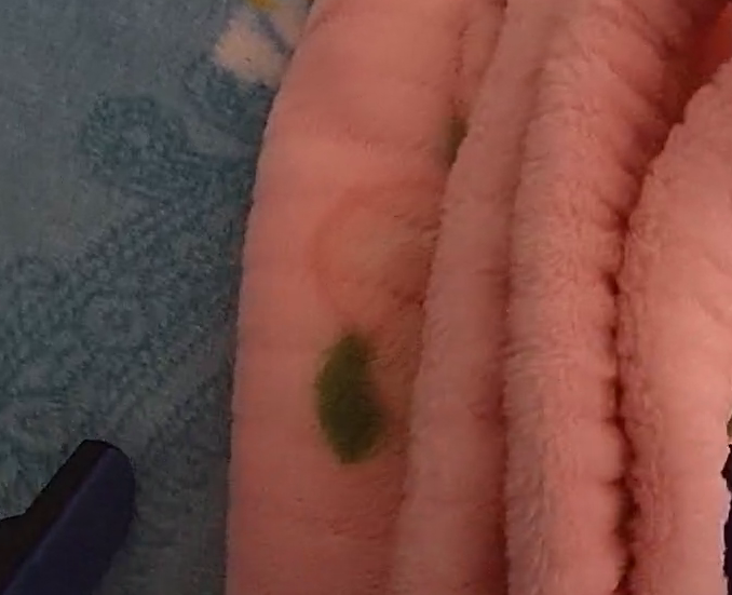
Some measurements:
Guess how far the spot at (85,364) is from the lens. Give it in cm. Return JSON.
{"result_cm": 11.7}

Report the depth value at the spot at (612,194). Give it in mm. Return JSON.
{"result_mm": 79}

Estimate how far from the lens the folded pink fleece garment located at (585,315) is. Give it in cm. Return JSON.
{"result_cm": 7.7}

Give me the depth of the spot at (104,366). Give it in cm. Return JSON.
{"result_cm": 11.9}

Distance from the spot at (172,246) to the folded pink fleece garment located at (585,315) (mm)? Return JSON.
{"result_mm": 84}

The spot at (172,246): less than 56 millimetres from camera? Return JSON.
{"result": false}

